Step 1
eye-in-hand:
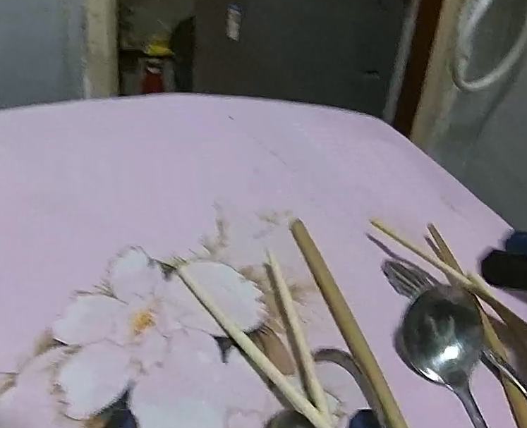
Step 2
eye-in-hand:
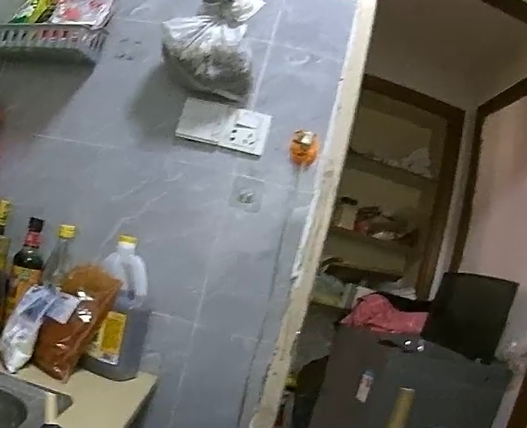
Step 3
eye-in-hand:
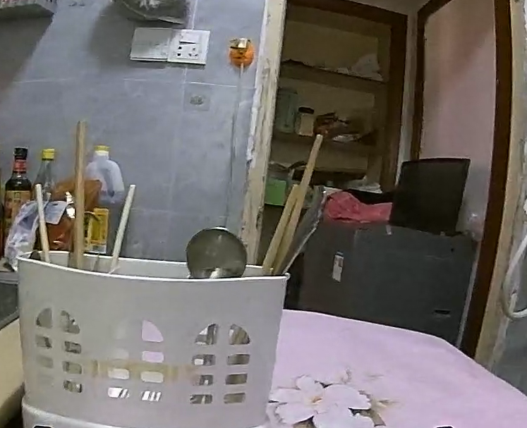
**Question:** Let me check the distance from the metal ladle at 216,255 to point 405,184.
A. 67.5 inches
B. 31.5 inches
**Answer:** A. 67.5 inches

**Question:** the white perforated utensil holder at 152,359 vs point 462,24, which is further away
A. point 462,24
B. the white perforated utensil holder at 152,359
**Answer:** A. point 462,24

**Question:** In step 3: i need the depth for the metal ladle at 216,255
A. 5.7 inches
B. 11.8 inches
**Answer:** B. 11.8 inches

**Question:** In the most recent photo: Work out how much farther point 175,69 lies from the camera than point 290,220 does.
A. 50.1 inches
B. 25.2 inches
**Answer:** B. 25.2 inches

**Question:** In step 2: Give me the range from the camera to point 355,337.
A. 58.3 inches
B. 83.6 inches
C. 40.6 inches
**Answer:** A. 58.3 inches

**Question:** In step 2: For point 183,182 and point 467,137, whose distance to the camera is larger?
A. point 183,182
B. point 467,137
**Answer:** B. point 467,137

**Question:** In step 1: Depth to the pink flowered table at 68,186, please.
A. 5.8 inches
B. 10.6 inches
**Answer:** B. 10.6 inches

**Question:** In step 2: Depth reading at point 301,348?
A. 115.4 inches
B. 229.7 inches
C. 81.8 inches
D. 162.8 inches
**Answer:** C. 81.8 inches

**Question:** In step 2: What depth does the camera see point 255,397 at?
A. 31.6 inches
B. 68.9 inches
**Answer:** A. 31.6 inches

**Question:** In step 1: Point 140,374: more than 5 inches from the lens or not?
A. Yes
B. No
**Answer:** A. Yes

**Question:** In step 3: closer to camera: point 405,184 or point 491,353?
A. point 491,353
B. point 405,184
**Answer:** A. point 491,353

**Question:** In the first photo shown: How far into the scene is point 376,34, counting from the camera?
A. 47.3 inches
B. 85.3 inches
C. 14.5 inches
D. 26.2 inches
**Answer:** A. 47.3 inches

